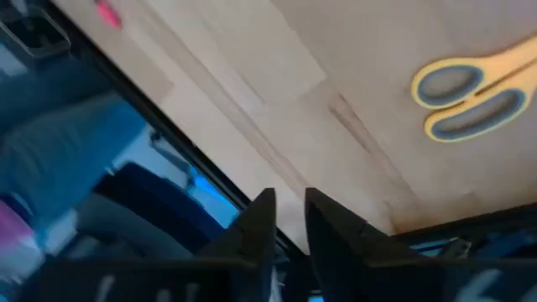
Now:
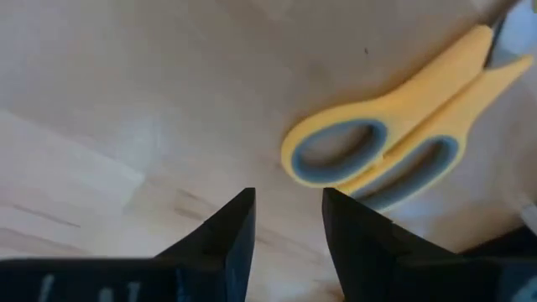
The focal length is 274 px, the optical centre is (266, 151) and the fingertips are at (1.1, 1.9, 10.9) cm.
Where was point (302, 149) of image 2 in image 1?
[427, 80]
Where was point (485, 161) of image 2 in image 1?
out of view
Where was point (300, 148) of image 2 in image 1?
[425, 79]
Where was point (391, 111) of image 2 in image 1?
[488, 66]
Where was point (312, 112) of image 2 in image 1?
[442, 58]
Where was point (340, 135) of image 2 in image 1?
[453, 75]
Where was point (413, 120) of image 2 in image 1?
[500, 74]
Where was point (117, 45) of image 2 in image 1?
out of view
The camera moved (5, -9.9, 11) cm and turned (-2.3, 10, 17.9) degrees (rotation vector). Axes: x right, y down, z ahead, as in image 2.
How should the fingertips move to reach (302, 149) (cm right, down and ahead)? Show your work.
Match in image 1: (427, 80)
Lens distortion: small
Without the rotation = (427, 80) rotated by (2.3, -10, -17.9) degrees = (342, 38)
Disparity in y = 38 - 149 = -111 px
Pixels from centre = 38 - 151 = -113 px
Depth = (focal length * move down - pixels from centre * move ahead) / disparity = (274 * (-9.9) - (-113) * 11) / (-111) = (-2712.6 - (-1243)) / (-111) = -1469.6 / (-111) = 13.2 cm
Right of the camera = (x - centre x) * depth / focal length = (302 - 266) * 13.2 / 274 = 1.7 cm
Down from the camera = (y - centre y) * depth / focal length = (149 - 151) * 13.2 / 274 = -0.1 cm
Offset = (right, down, depth) - fingertips = (1.7, -0.1, 13.2) - (1.1, 1.9, 10.9) = (0.6, -2.0, 2.3) cm
Is that point where the fingertips would close? no
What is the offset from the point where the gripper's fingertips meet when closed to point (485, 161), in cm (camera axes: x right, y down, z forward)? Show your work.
Match in image 1: out of view, so can't triangulate
Depth by eye ~ 13.5 cm
Right of the camera ~ 11.0 cm
Down from the camera ~ 0.5 cm
Offset = (right, down, depth) - fingertips = (11.0, 0.5, 13.5) - (1.1, 1.9, 10.9) = (9.9, -1.4, 2.6) cm
Is that point where the fingertips would close? no
